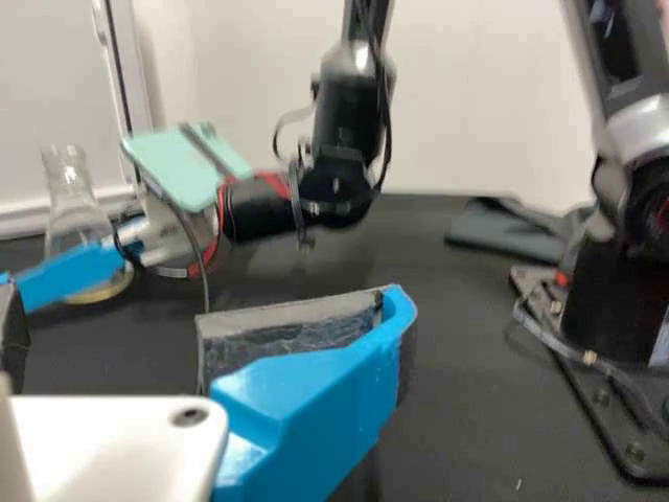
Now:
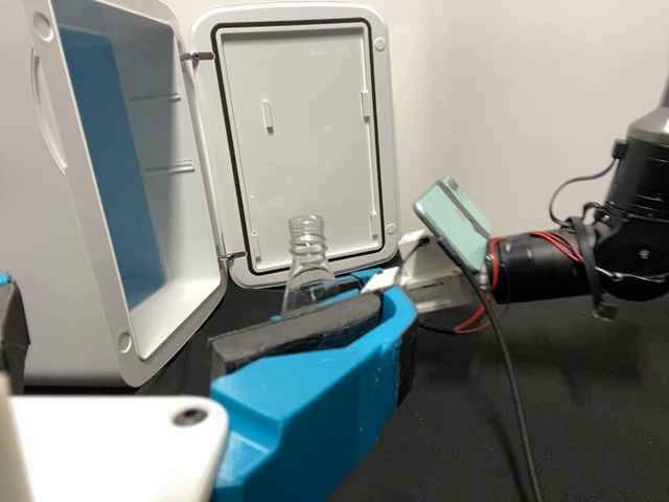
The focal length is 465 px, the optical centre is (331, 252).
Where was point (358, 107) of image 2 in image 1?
[90, 23]
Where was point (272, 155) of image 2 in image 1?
out of view
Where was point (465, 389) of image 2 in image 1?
[172, 331]
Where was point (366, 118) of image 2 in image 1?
[102, 38]
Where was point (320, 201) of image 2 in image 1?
[49, 133]
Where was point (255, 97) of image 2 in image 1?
out of view
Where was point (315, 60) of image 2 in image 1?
out of view
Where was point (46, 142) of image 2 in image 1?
out of view
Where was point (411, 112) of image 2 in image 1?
[171, 40]
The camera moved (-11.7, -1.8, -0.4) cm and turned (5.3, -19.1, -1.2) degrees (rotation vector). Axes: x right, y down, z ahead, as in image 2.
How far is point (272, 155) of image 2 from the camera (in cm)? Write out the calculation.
In image 1: out of view, so can't triangulate
Depth: about 64.8 cm
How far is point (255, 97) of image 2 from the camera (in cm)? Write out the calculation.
In image 1: out of view, so can't triangulate
Depth: about 62.4 cm
